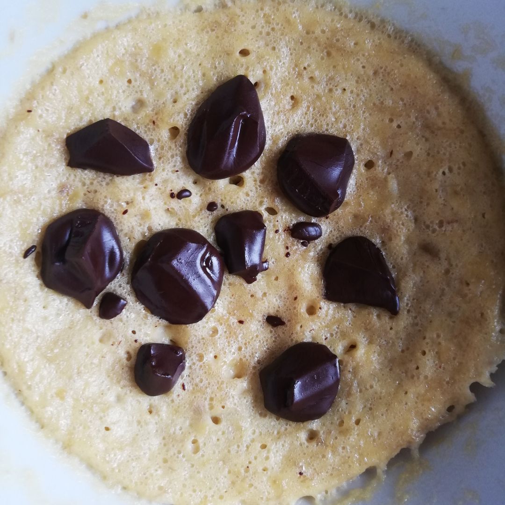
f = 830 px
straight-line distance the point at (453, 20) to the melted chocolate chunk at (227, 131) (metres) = 0.053
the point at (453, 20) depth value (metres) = 0.171
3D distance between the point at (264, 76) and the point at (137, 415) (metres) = 0.074
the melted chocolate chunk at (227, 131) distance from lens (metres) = 0.160
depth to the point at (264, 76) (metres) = 0.170
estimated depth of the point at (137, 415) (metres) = 0.170
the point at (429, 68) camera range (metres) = 0.176
